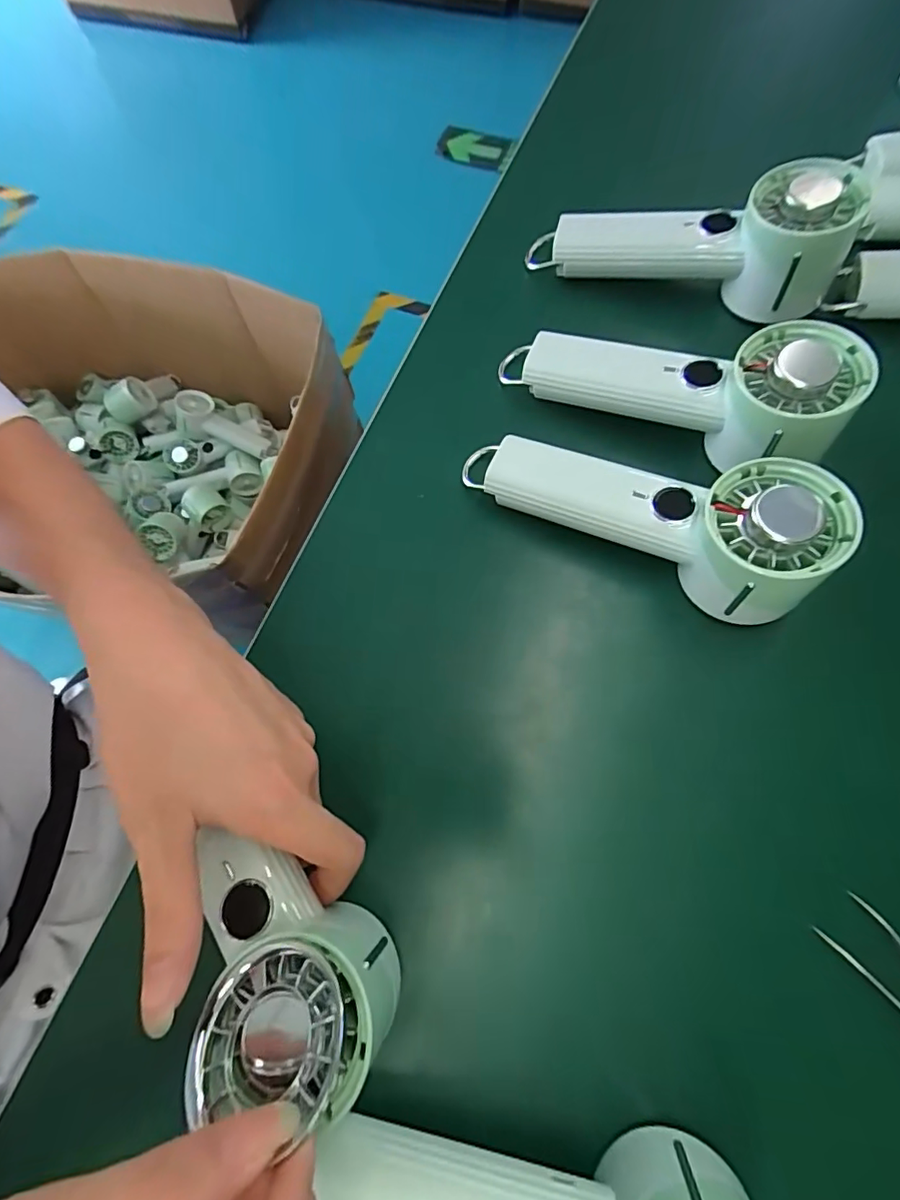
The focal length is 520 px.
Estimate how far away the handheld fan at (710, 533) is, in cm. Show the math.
Edge pixels: (462, 483), (862, 516)
Physical size ≈ 21.8 cm
Size in pixels = √((862 − 462)² + (516 − 483)²) = 401 px
Depth = focal length × physical size / size in pixels = 520 × 21.8 / 401 = 28.3 cm
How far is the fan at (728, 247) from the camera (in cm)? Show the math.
Edge pixels: (528, 271), (869, 191)
Physical size ≈ 22.5 cm
Size in pixels = √((869 − 528)² + (271 − 191)²) = 350 px
Depth = focal length × physical size / size in pixels = 520 × 22.5 / 350 = 33.4 cm
